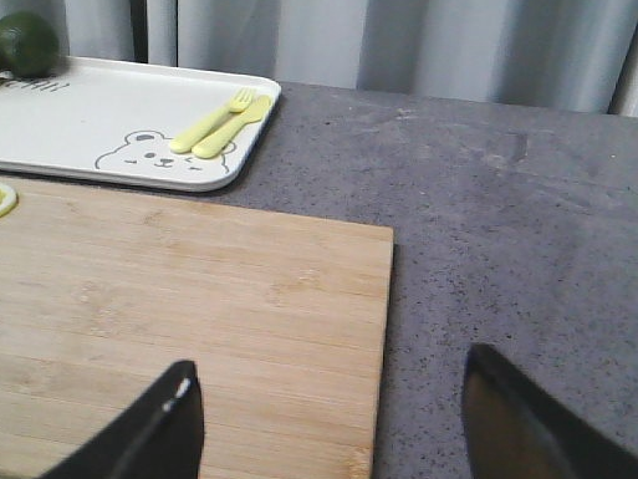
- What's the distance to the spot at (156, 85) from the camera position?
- ~69.1 cm.
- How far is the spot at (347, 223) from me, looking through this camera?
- ~44.5 cm.
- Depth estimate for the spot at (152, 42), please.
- ~75.6 cm.
